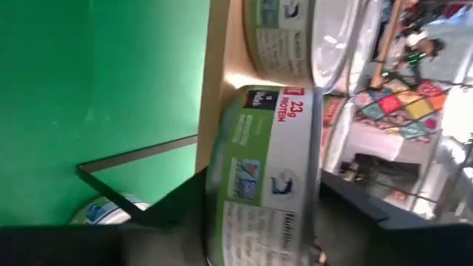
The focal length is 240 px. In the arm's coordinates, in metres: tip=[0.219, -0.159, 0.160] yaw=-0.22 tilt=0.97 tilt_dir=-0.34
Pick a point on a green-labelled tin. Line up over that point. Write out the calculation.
Green-labelled tin: at (264, 174)
Going straight down, the gripper lands at: (78, 100)
Gap right in the image: about -0.022 m (measured parallel to the ground, though from here the point appears right of the landing spot)
Gap up in the image: about 0.018 m (measured parallel to the ground, though from here the point appears below the landing spot)
Image right, in the arm's axes = (cos(yaw), sin(yaw)) = (cos(-0.22), sin(-0.22)) = (0.976, -0.218)
Image up, in the arm's axes = (-sin(yaw), cos(yaw)) = (0.218, 0.976)
Move = gap right * image right + gap up * image up = -0.022 * (0.976, -0.218) + 0.018 * (0.218, 0.976) = (-0.018, 0.022) m
Target = tip + move = (0.219, -0.159) + (-0.018, 0.022) = (0.201, -0.137) m
Distance to move = sqrt((-0.018)^2 + 0.022^2) = 0.028 m
Lined up to begin with (within 0.02 m)? 0.028 >= 0.02, so no
